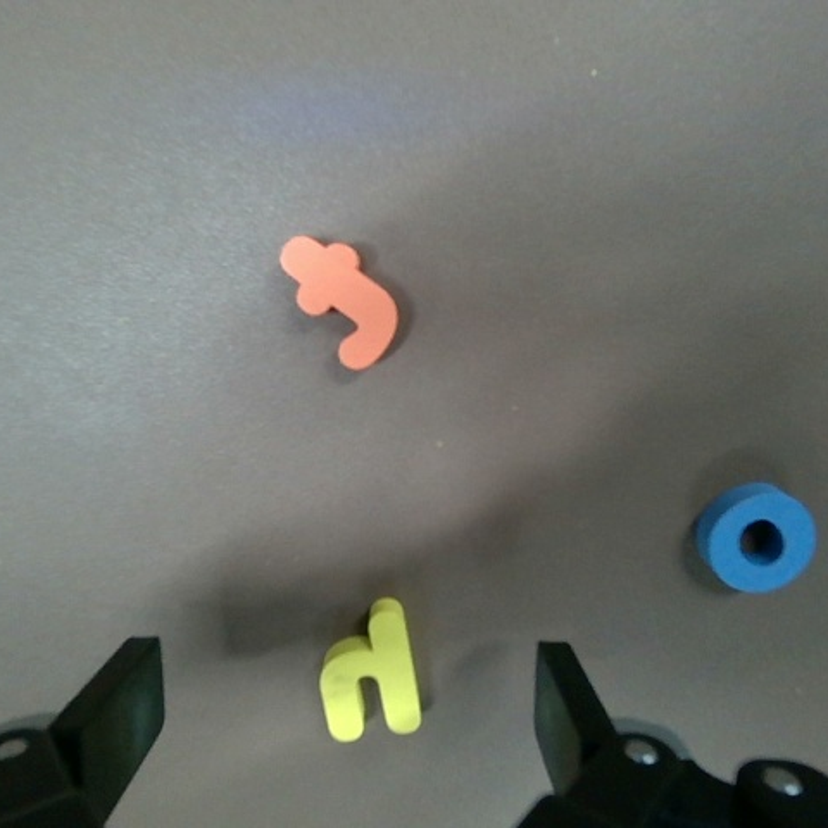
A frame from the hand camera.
How far across, left or right, is the orange t-shaped letter from the jaws (inches)?
Left: 0.2 in.
Compute the up-down displacement of the orange t-shaped letter from the gripper's pointing axis in the gripper frame.
(1) down: 3.6 in
(2) up: 3.6 in
(2) up: 3.6 in
Along the viewing direction, how far away is the orange t-shaped letter?
(1) 5.7 in
(2) 2.9 in
(1) 5.7 in
